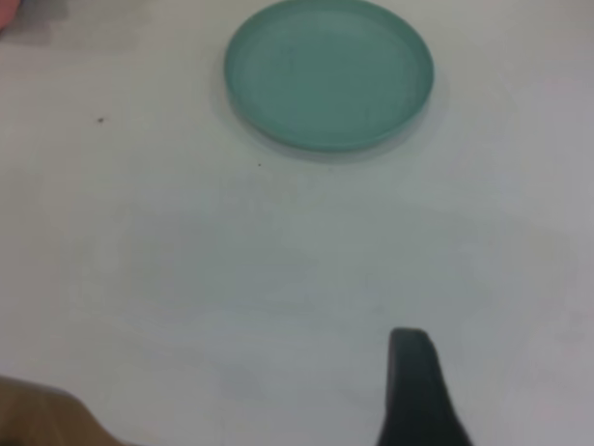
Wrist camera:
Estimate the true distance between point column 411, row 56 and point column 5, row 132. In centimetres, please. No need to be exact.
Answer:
I get 39 cm.
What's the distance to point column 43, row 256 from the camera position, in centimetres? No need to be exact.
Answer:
It's 48 cm away.
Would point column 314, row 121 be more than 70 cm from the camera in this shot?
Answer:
No
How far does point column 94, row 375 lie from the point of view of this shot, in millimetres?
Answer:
Close to 433 mm.
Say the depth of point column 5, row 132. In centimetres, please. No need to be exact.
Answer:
55 cm or so.
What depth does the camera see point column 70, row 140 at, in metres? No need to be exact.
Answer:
Estimated at 0.54 m.
